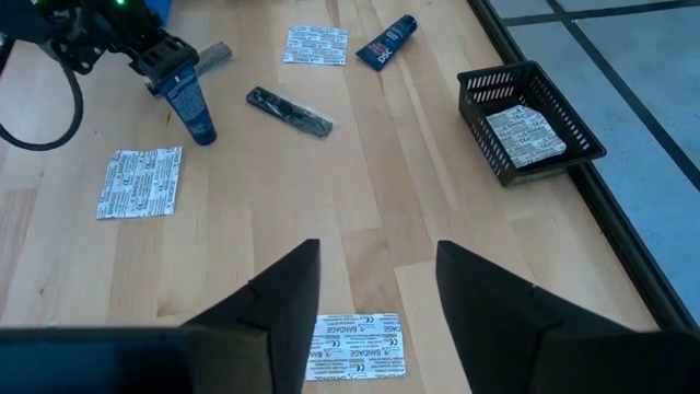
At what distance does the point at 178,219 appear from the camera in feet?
1.273

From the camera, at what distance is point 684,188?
4.629ft

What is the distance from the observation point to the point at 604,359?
0.047 meters

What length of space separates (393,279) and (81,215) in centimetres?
34.6

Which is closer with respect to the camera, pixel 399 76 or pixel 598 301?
pixel 598 301

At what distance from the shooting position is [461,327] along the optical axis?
0.089 m

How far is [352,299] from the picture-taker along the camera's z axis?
0.351 m

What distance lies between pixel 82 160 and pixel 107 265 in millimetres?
148

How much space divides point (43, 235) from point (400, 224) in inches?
15.06

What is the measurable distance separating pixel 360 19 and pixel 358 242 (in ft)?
1.260

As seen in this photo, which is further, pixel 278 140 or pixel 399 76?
pixel 399 76

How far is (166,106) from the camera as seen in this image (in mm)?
468

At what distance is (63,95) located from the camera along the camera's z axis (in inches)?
18.63

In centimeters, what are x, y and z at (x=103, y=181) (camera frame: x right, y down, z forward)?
(-28.4, -1.7, 40.9)

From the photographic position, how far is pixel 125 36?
35.4 cm

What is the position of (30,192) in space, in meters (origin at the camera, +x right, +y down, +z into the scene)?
(-0.360, -0.004, 0.399)

